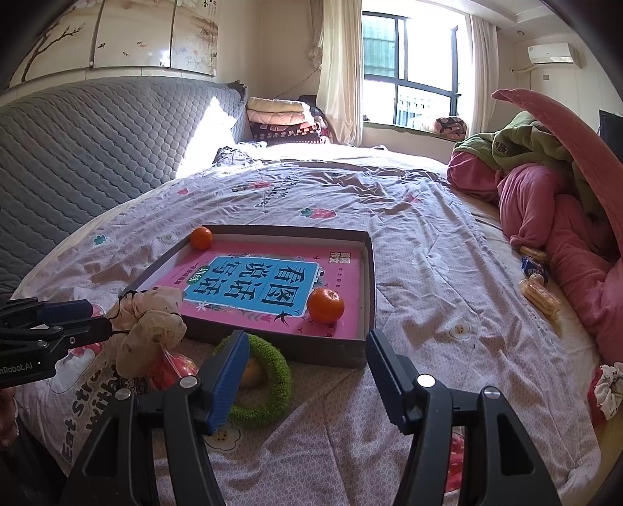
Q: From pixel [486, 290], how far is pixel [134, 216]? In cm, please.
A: It comes to 80.3cm.
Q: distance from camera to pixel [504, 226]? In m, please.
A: 0.477m.
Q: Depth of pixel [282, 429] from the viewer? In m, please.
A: The camera is 0.150m from pixel [282, 429].
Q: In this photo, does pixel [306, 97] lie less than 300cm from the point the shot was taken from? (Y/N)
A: Y.
